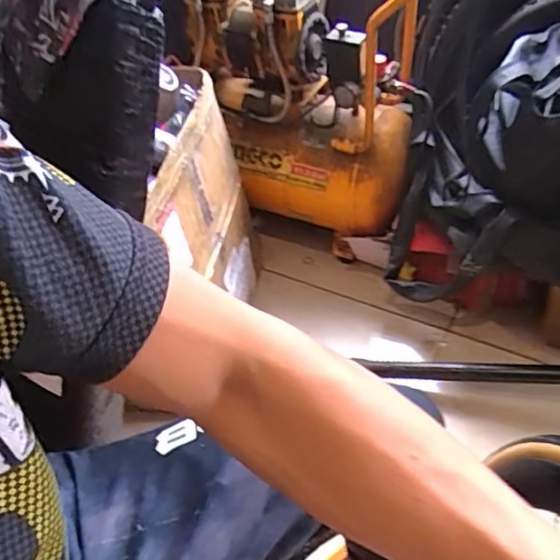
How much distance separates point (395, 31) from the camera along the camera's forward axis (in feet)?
3.52

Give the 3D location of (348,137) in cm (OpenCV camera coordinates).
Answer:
(14.6, -28.5, 119.1)

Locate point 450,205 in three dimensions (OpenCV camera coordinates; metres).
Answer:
(0.340, -0.145, 1.121)

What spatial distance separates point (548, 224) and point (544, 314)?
0.810 ft

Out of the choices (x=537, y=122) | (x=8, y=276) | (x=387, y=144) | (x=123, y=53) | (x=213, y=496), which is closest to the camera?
(x=8, y=276)

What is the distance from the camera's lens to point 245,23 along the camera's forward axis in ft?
3.92

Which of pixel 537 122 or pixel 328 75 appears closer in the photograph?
pixel 537 122

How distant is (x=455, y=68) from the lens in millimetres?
1228

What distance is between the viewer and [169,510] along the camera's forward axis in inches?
18.75

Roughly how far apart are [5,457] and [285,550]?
313mm

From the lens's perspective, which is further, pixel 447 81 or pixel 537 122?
pixel 447 81

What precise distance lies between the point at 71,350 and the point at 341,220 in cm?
111.1

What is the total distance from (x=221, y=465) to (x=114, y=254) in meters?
0.29

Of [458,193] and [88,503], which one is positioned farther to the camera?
[458,193]

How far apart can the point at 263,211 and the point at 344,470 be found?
1209 mm

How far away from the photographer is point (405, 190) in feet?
3.98

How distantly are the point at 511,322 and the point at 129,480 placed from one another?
98.2 cm

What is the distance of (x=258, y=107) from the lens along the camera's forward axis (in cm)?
130.4

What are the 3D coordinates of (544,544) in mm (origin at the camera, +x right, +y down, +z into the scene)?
(130, 129, 258)

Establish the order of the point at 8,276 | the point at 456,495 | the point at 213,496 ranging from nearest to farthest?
the point at 8,276 → the point at 456,495 → the point at 213,496

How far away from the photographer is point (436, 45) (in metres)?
1.22

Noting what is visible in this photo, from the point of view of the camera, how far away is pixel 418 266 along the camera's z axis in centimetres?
125.4

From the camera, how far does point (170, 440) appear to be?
0.52 metres
